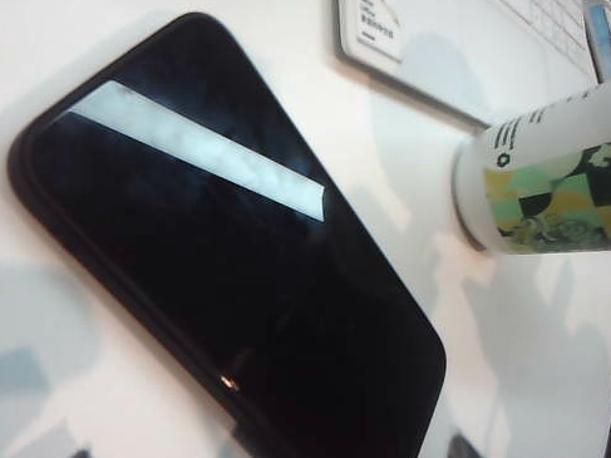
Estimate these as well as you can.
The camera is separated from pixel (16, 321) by 12.7 centimetres.
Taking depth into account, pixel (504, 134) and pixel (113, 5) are 17.6 centimetres apart.
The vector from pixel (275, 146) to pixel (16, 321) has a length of 8.7 centimetres.
